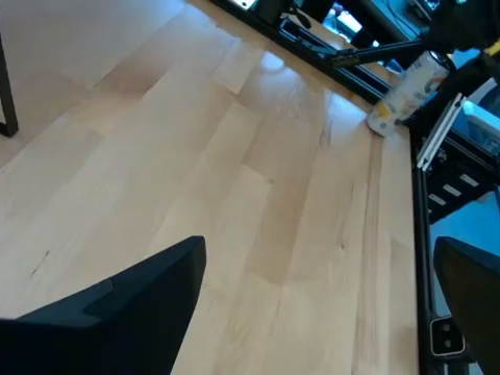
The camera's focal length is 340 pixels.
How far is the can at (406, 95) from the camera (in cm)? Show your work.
Actual size ~ 15.4 cm
Endpoints: (375, 132), (440, 58)
Size in pixels = sqrt((440 - 375)**2 + (132 - 58)**2) = 98 px
Depth = focal length * actual size / size in pixels = 340 * 15.4 / 98 = 53.4 cm
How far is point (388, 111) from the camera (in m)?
0.580
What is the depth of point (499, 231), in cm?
231.7
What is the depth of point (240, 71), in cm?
51.8
